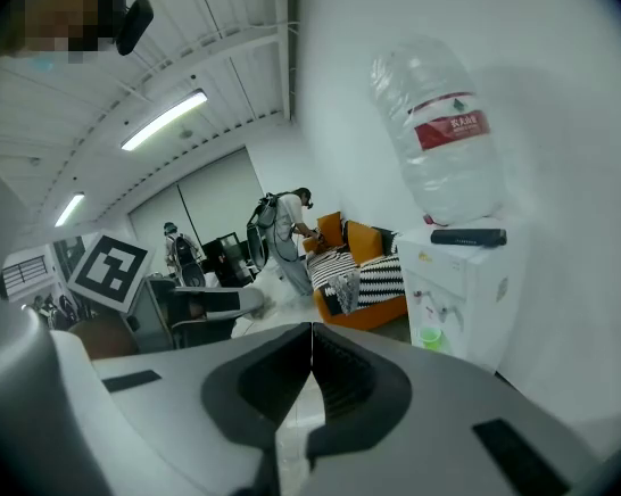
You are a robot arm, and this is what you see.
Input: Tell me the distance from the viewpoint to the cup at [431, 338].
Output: Approximately 48 centimetres
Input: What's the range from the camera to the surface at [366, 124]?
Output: Approximately 90 centimetres
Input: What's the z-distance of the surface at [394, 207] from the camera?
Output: Approximately 103 centimetres
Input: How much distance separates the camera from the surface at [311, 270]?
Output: Approximately 183 centimetres
